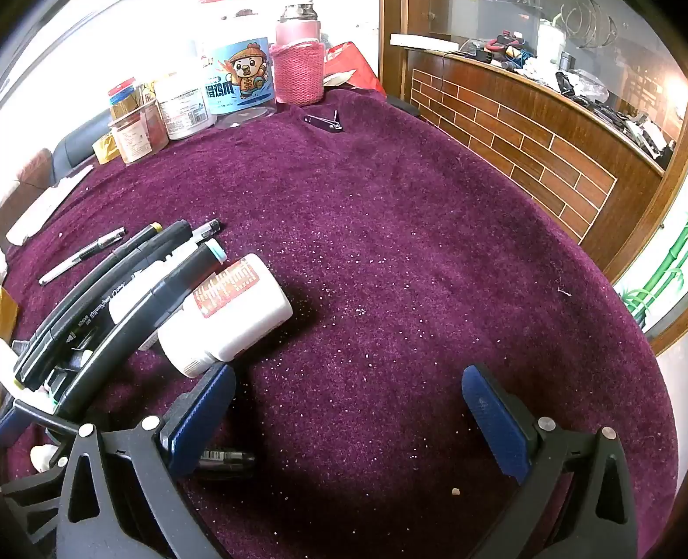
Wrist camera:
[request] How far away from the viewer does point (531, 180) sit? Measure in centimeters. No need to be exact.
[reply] 59cm
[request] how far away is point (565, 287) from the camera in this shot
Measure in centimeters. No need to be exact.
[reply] 10cm
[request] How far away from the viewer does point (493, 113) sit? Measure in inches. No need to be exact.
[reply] 24in
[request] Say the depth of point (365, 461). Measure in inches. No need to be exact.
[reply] 3in
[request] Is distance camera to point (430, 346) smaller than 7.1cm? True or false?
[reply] false
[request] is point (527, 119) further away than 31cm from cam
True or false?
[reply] true
